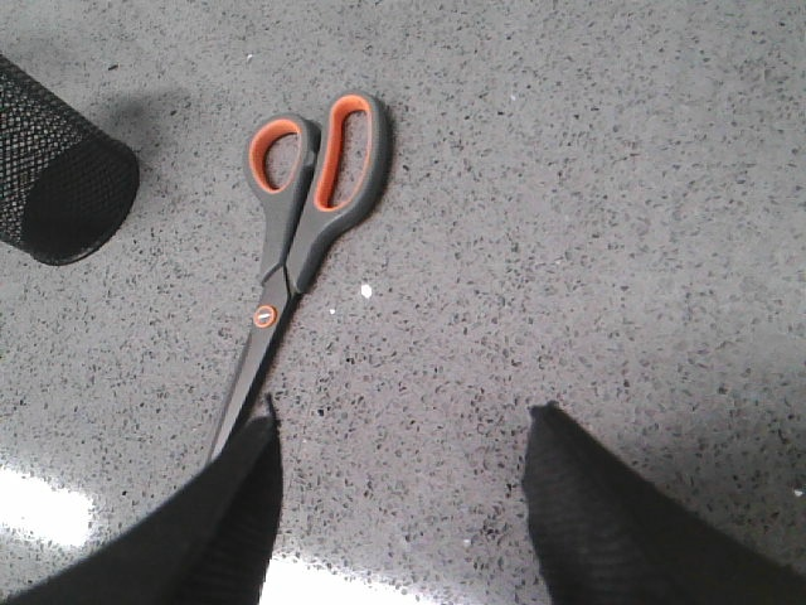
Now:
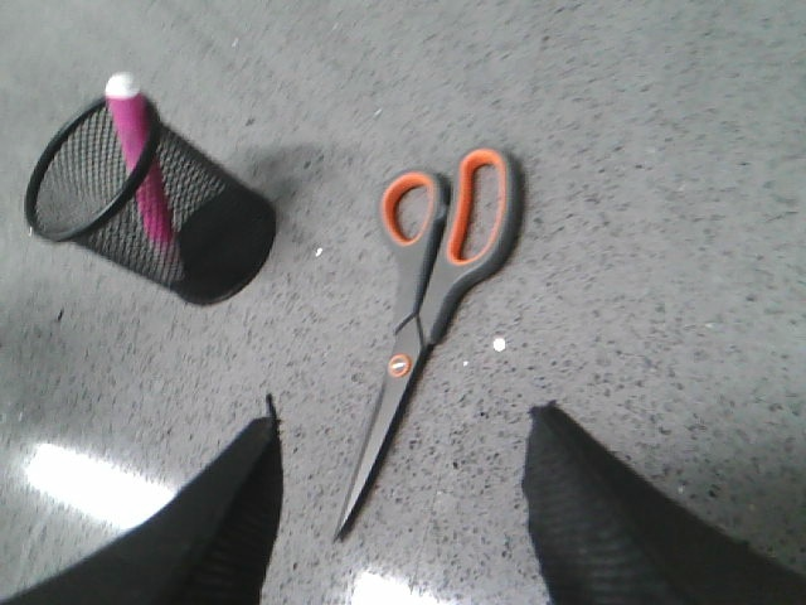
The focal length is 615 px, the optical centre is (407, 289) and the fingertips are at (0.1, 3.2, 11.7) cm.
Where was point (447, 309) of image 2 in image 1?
[315, 257]
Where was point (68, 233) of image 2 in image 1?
out of view
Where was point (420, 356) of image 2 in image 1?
[286, 305]
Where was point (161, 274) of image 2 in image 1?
[12, 233]
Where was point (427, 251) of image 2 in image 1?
[295, 199]
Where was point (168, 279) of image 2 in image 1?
[19, 238]
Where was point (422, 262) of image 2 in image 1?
[290, 211]
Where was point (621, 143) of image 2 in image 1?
[485, 90]
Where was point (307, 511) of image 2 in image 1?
[170, 471]
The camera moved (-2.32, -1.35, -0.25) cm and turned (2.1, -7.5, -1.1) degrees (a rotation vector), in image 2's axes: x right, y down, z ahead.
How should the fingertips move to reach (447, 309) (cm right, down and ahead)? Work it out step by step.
Same point in image 1: (315, 257)
Lens distortion: small
Without the rotation = (315, 257) rotated by (-2.1, 7.5, 1.1) degrees = (397, 279)
Disparity in x = 397 - 447 = -50 px
Pixels from centre = 397 - 407 = -10 px
Depth = (focal length * move right - pixels from centre * move ahead) / disparity = (615 * (-2.32) - (-10) * (-0.25)) / (-50) = (-1426.8 - 2.5) / (-50) = -1429.3 / (-50) = 28.6 cm
Right of the camera = (x - centre x) * depth / focal length = (447 - 407) * 28.6 / 615 = 1.9 cm
Down from the camera = (y - centre y) * depth / focal length = (309 - 289) * 28.6 / 615 = 0.9 cm
Offset = (right, down, depth) - fingertips = (1.9, 0.9, 28.6) - (0.1, 3.2, 11.7) = (1.8, -2.3, 16.9) cm
Is that point where the fingertips would close? no
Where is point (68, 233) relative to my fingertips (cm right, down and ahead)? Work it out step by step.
Same point in image 1: out of view, so can't triangulate
Depth by eye ~ 28.9 cm
Right of the camera = (x - centre x) * depth / focal length = (68 - 407) * 28.9 / 615 = -15.9 cm
Down from the camera = (y - centre y) * depth / focal length = (233 - 289) * 28.9 / 615 = -2.6 cm
Offset = (right, down, depth) - fingertips = (-15.9, -2.6, 28.9) - (0.1, 3.2, 11.7) = (-16.0, -5.8, 17.2) cm
Is that point where the fingertips would close? no
